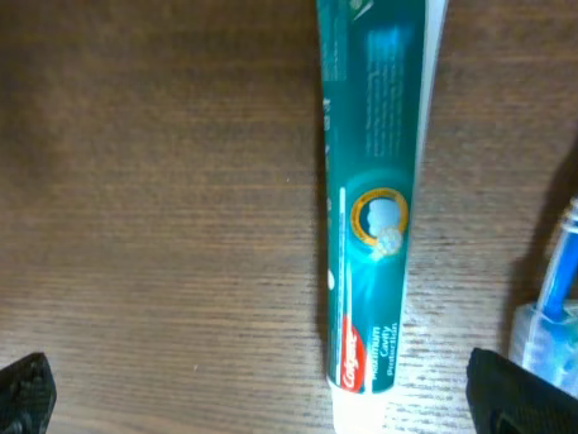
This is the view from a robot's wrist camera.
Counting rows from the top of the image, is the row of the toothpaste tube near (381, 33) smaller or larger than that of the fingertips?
smaller
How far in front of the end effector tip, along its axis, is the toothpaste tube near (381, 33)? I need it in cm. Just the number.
3.5
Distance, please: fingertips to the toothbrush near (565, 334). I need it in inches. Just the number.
3.7
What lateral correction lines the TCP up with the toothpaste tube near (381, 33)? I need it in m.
right by 0.031
